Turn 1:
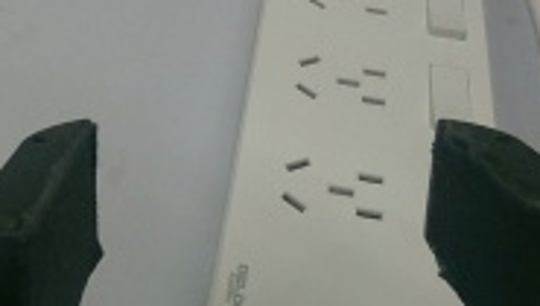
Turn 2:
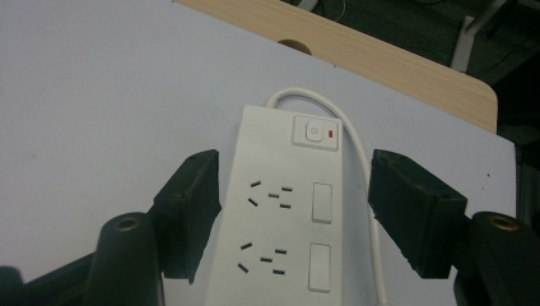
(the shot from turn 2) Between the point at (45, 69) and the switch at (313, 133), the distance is 25.5 centimeters.
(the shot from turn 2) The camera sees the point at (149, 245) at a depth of 6.0 centimeters.
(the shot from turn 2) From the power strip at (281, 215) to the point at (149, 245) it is 13.9 centimeters.
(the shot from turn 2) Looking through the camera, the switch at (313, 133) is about 22.3 centimeters away.
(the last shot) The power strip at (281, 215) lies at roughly 19.3 centimeters from the camera.
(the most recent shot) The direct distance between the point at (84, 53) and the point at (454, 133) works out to 37.1 centimeters.
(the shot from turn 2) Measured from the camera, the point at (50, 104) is 24.1 centimeters away.
